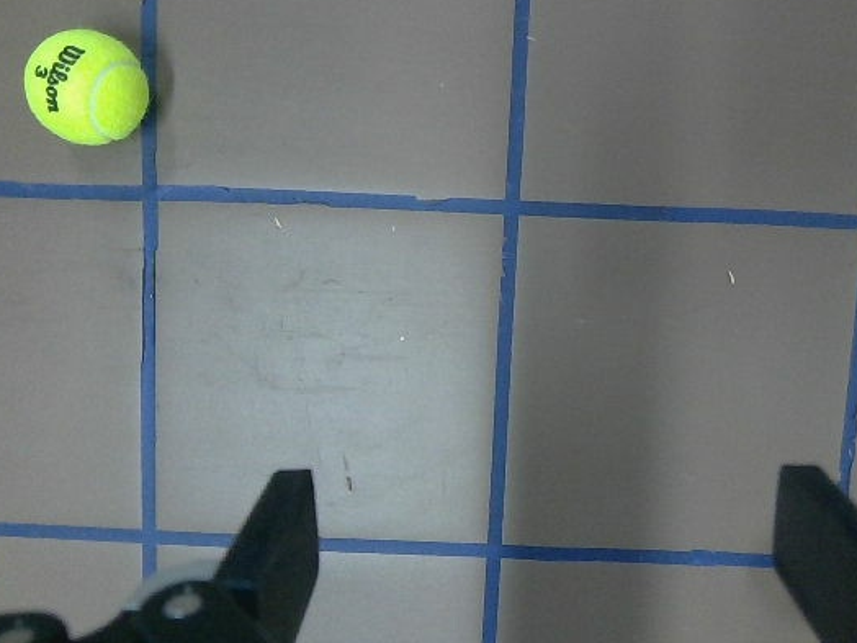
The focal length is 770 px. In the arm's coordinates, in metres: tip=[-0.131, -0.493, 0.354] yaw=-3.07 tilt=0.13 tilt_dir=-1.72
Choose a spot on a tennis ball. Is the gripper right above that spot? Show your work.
Tennis ball: at (85, 80)
Going straight down, the gripper lands at: (504, 314)
Error right in the image ≈ -0.241 m
Error up in the image ≈ 0.145 m
Image right, in the arm's axes = (cos(yaw), sin(yaw)) = (cos(-3.07), sin(-3.07)) = (-0.997, -0.072)
Image up, in the arm's axes = (-sin(yaw), cos(yaw)) = (0.072, -0.997)
Move = error right · image right + error up · image up = -0.241 · (-0.997, -0.072) + 0.145 · (0.072, -0.997) = (0.251, -0.127) m
Target = tip + move = (-0.131, -0.493) + (0.251, -0.127) = (0.120, -0.620) m
Distance to move = √(0.251² + (-0.127)²) = 0.281 m
Lined up (within 0.02 m)? 0.281 ≥ 0.02, so no
